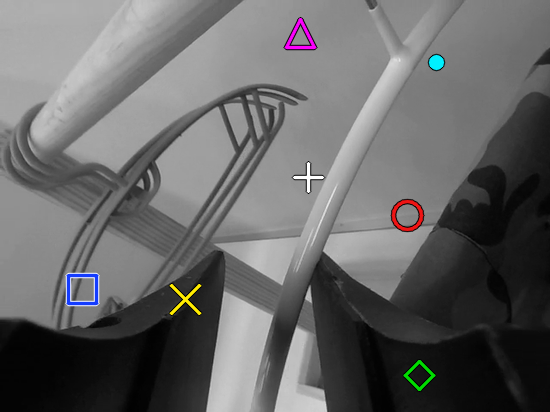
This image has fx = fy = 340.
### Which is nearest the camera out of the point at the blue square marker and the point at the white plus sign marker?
point at the white plus sign marker

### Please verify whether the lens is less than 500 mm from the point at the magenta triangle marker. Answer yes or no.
Yes.

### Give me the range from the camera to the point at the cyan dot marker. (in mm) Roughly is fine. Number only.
364

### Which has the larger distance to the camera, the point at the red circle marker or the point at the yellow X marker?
point at the red circle marker

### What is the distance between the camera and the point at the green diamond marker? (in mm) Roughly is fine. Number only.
47

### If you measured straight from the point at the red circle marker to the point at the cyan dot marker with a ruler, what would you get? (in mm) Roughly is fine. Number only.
356

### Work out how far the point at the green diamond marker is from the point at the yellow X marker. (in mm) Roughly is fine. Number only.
61

